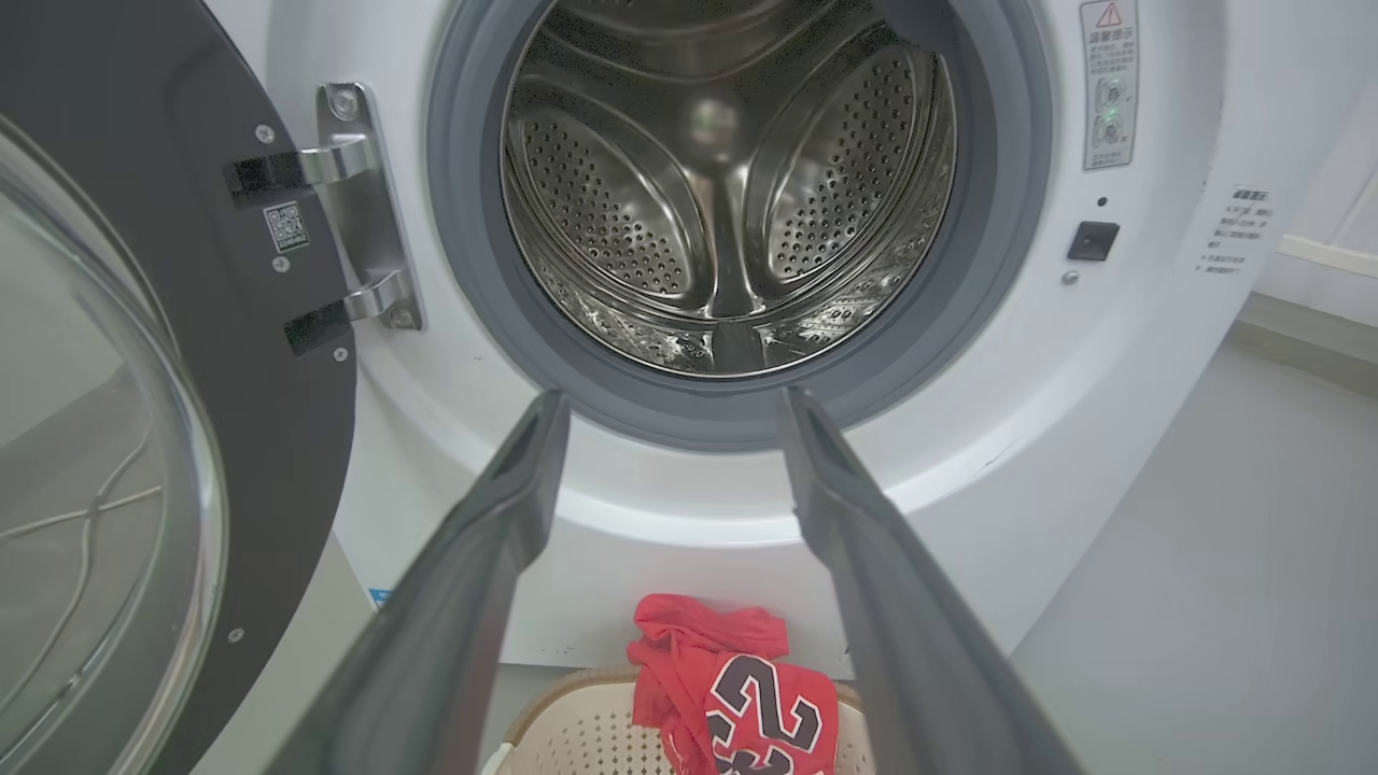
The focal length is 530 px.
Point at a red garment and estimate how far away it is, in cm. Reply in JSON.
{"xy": [739, 708], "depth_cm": 39.4}
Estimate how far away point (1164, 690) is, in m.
0.545
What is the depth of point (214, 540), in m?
0.175
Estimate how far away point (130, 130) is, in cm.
18.5
